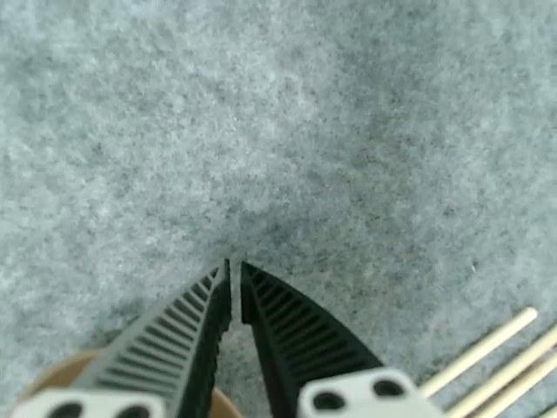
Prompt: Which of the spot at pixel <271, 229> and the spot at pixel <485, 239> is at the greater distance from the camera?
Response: Given the spot at pixel <271, 229> and the spot at pixel <485, 239>, the farther one from the lens is the spot at pixel <485, 239>.

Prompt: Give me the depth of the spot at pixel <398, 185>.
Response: The distance from the camera to the spot at pixel <398, 185> is 14.6 cm.

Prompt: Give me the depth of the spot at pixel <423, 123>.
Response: Looking through the camera, the spot at pixel <423, 123> is about 14.1 cm away.

